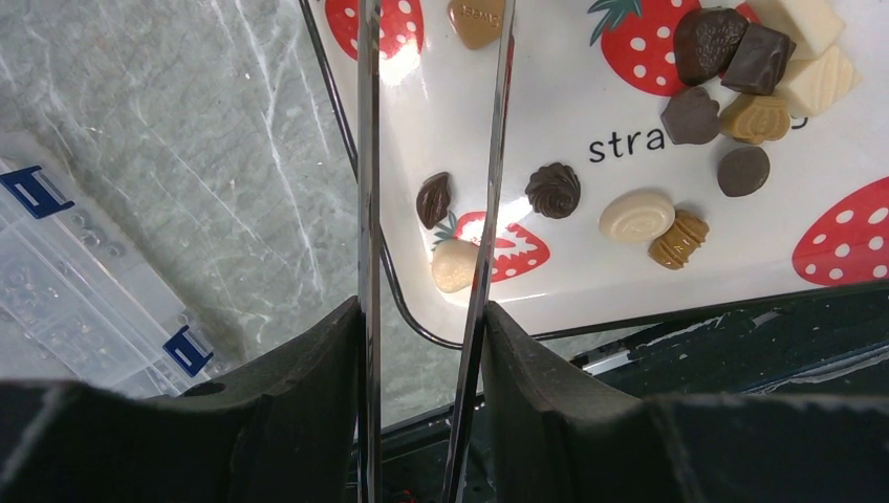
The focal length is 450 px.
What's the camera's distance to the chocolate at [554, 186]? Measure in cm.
23.5 cm.
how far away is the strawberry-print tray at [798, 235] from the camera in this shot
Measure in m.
0.249 m.
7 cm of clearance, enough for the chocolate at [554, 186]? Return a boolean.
True
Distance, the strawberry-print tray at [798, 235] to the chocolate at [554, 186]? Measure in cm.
14.3 cm.
